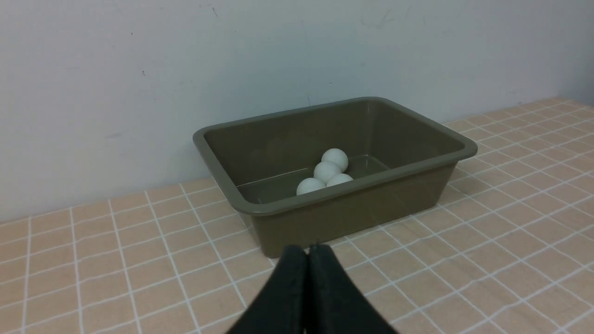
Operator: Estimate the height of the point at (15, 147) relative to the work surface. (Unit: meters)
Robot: 0.095 m.
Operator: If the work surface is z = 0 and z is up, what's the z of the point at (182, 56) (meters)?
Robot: 0.180 m.
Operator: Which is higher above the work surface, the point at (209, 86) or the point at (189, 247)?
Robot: The point at (209, 86).
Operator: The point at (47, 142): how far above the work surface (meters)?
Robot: 0.094 m.
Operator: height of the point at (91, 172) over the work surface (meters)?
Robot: 0.041 m.
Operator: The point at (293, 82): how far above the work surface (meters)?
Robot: 0.123 m.
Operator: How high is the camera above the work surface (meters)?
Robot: 0.309 m.
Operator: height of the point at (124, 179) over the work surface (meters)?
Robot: 0.020 m.
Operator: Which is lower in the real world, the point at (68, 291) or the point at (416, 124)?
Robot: The point at (68, 291).
